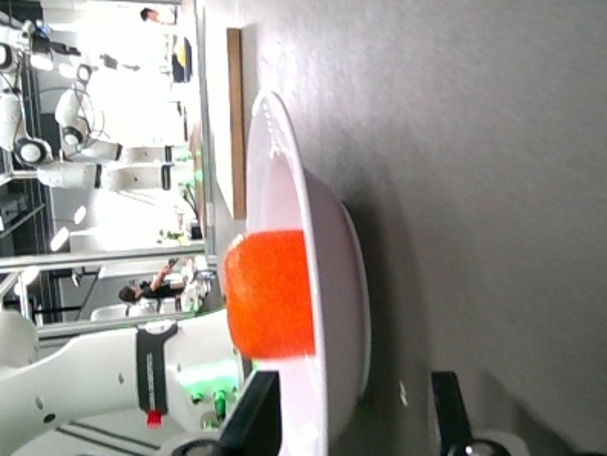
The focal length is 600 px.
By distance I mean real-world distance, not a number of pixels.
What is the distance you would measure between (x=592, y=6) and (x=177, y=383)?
81.3 centimetres

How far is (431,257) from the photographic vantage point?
0.20m

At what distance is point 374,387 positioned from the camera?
0.27 meters

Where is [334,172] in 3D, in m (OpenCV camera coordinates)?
(0.017, -0.029, 0.312)

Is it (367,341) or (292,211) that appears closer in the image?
(367,341)

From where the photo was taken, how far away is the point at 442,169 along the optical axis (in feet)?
0.60

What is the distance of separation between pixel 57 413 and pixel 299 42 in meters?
0.66

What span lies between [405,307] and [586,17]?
0.14m

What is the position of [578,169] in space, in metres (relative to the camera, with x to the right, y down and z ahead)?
(0.057, -0.012, 0.117)

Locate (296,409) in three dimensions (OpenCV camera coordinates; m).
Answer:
(-0.003, 0.103, 0.345)

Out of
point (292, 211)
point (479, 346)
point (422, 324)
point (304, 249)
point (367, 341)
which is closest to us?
point (479, 346)

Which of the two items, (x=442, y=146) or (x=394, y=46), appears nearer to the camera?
(x=442, y=146)

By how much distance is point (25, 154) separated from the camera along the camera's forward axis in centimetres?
257.5

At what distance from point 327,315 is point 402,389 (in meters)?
0.04

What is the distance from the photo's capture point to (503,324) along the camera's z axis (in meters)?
0.15

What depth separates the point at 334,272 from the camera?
0.793ft

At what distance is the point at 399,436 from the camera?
0.780ft

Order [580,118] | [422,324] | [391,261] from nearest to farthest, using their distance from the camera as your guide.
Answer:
[580,118]
[422,324]
[391,261]

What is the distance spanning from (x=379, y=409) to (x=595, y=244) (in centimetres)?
16.8

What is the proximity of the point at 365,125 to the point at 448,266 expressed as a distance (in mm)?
95

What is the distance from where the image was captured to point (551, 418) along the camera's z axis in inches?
5.23

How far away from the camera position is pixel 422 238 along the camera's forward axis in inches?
7.94

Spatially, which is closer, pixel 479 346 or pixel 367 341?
pixel 479 346
